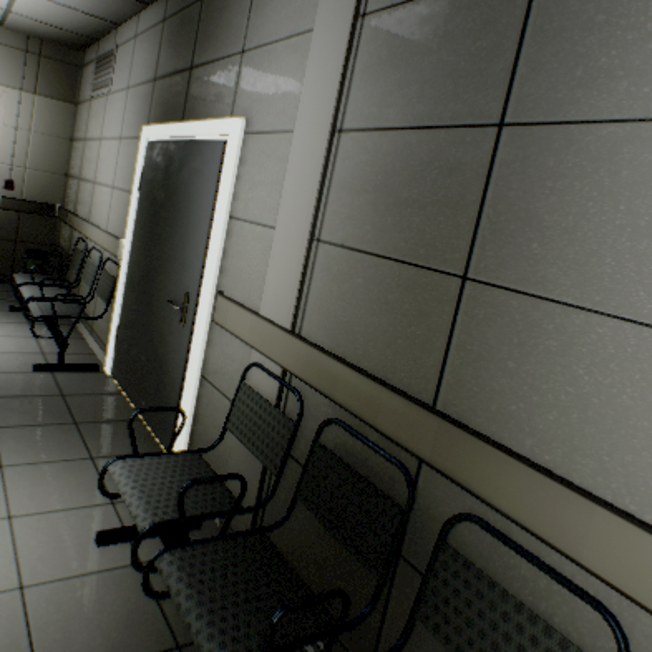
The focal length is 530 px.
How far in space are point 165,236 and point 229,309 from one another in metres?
1.21

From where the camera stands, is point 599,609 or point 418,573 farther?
point 418,573

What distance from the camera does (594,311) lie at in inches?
56.2

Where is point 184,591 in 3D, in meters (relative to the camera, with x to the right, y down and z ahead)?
(-0.46, 0.85, 1.77)

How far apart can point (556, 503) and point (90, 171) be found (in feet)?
19.6

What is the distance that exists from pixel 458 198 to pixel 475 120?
256mm

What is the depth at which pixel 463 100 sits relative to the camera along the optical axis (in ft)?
5.77

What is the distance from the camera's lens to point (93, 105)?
5.97 metres

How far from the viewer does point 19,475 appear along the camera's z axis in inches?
115

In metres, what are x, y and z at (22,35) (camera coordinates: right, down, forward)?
(-3.92, -3.75, 6.26)

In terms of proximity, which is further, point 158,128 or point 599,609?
point 158,128

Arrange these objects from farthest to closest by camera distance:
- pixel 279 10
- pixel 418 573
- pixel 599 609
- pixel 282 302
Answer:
pixel 279 10 → pixel 282 302 → pixel 418 573 → pixel 599 609

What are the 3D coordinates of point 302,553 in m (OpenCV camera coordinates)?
(-0.11, 0.96, 2.36)

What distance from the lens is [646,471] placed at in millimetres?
1336

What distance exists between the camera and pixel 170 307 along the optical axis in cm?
360

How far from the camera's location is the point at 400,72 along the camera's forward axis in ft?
6.53

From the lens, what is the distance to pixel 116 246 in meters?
4.67

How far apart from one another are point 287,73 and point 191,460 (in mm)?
1992

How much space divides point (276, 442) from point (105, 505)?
1.15 meters

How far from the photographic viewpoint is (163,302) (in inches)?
146

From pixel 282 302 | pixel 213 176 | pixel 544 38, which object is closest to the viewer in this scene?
pixel 544 38

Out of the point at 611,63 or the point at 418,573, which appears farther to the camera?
the point at 418,573

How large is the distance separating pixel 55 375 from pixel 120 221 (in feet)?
4.95
